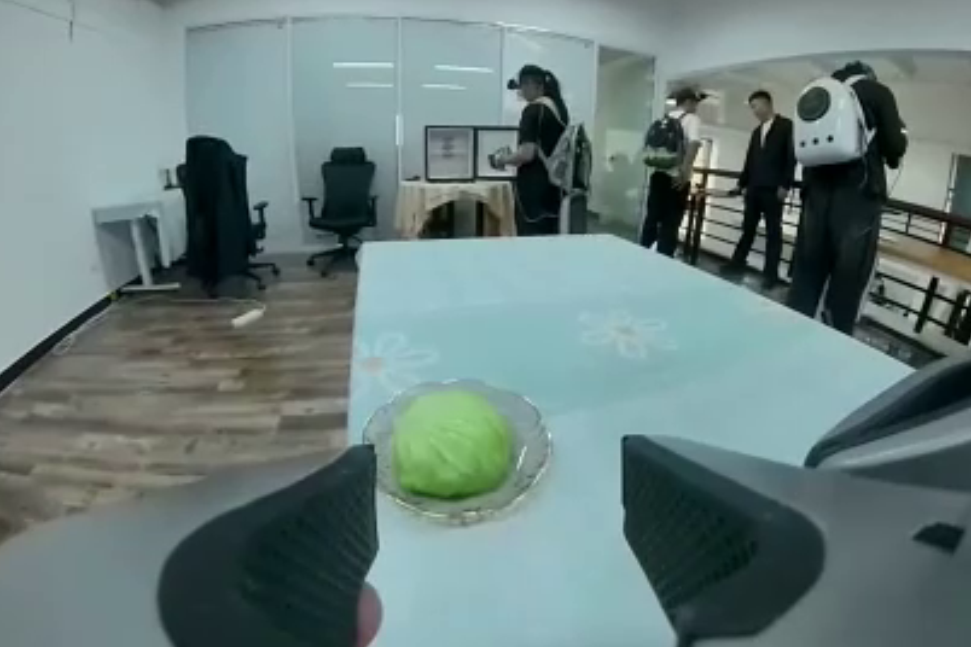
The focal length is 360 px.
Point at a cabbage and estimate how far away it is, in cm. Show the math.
Location: (452, 445)
Opposite edges: (394, 445), (510, 445)
Apparent size = 510 − 394 = 116 px
Physical size ≈ 9.2 cm
Distance from the camera = focal length × physical size ÷ apparent size = 360 × 9.2 ÷ 116 = 28.6 cm
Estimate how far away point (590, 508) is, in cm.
25.4
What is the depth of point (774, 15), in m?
2.471
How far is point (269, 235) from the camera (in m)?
3.363
